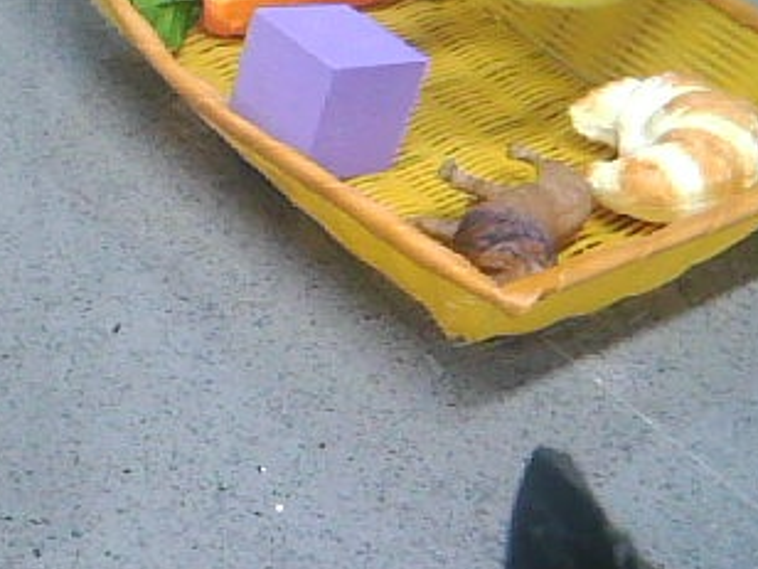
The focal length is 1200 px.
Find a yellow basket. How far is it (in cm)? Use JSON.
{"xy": [510, 62], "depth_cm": 68.1}
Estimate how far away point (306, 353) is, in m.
0.484
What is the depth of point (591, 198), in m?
0.537
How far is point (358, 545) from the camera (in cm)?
41.0
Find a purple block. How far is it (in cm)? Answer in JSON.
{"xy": [331, 82], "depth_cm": 51.9}
